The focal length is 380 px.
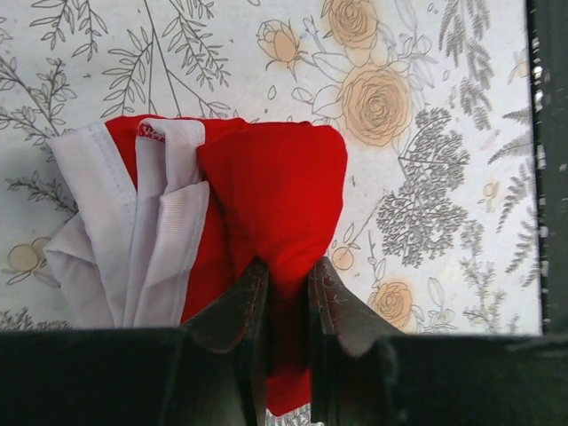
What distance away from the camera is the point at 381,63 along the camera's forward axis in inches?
7.30

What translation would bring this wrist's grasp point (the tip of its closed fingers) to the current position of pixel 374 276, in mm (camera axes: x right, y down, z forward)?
(43, 13, 50)

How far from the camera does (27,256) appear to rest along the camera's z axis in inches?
5.74

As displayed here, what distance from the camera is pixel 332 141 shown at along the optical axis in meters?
0.13

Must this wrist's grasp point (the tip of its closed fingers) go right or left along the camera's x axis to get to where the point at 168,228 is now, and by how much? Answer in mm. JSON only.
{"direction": "left", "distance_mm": 44}

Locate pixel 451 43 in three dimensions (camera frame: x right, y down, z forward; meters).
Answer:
(0.089, -0.090, 0.198)

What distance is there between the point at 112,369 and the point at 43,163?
0.14m

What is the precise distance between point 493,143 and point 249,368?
0.21 metres

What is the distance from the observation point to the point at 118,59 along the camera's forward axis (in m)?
0.15

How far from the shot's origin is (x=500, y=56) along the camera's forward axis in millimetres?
210

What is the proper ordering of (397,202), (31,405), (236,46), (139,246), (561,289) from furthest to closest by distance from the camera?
(561,289) > (397,202) > (236,46) > (139,246) > (31,405)

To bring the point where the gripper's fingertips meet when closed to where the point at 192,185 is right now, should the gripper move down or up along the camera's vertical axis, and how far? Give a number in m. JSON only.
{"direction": "up", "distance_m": 0.030}

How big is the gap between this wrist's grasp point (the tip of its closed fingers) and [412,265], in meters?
0.09

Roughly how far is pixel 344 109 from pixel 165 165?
9.0cm

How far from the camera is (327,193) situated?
0.13 m

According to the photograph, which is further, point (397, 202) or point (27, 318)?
point (397, 202)

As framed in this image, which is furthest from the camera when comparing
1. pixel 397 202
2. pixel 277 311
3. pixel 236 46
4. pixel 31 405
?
pixel 397 202

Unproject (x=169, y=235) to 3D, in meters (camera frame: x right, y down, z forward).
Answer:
(-0.039, 0.008, 0.132)

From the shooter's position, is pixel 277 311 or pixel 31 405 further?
pixel 277 311

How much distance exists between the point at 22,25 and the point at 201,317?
0.414 feet

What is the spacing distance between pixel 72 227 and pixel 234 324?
9.1 cm

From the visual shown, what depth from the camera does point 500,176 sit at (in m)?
0.22

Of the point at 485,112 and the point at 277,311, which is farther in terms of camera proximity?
the point at 485,112

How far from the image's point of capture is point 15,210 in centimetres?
14.3

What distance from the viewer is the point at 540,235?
0.24m

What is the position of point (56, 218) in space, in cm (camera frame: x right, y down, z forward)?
(-8.6, 0.2, 14.7)

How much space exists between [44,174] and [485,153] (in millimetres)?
218
